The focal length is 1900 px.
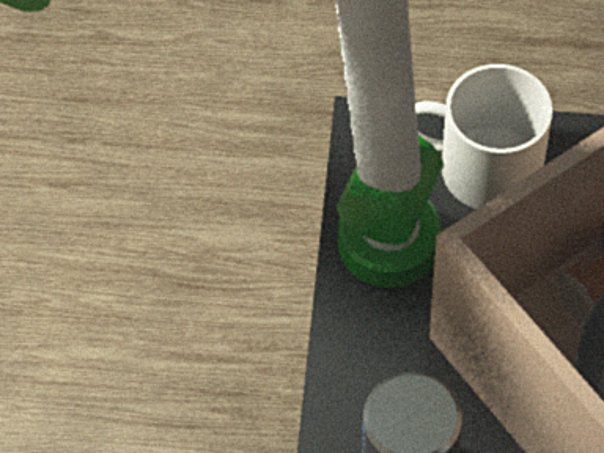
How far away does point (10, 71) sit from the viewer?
258.3cm

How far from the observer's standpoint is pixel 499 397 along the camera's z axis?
4.901 ft

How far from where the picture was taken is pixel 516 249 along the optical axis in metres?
1.50

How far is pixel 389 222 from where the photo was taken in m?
1.50

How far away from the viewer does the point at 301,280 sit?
2410 mm

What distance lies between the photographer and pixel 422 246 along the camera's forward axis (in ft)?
5.14

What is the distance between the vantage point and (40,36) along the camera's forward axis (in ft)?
8.56

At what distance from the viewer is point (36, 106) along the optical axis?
2.55 m
